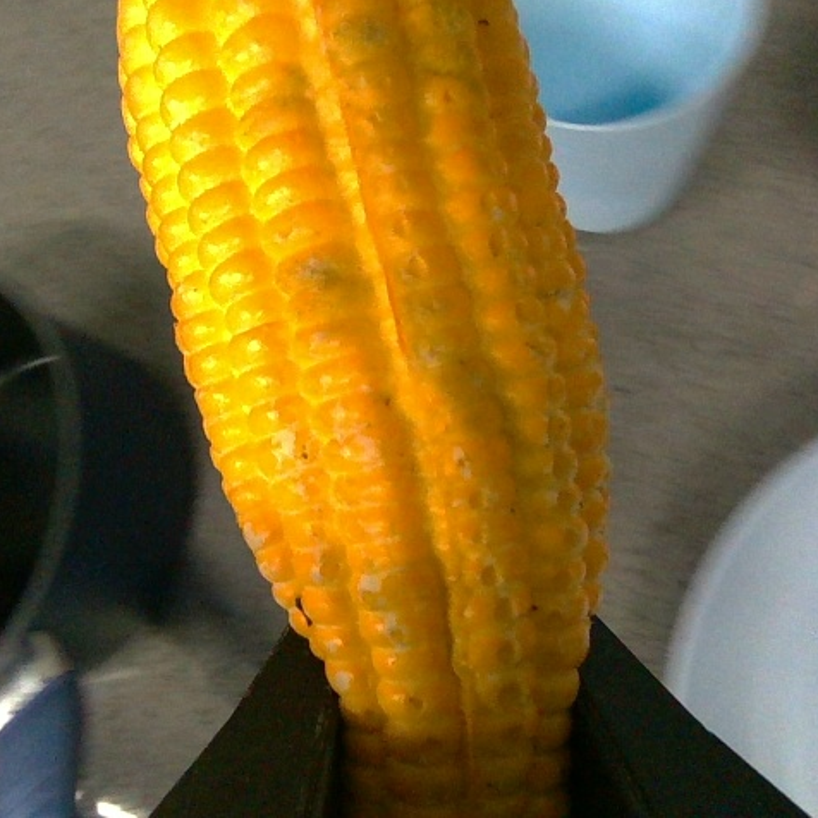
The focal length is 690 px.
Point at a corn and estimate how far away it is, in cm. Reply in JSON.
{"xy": [368, 255], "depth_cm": 6.7}
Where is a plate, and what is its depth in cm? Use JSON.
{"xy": [799, 638], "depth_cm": 20.4}
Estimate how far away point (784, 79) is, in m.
0.260
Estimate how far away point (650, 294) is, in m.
0.254
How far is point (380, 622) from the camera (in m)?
0.067
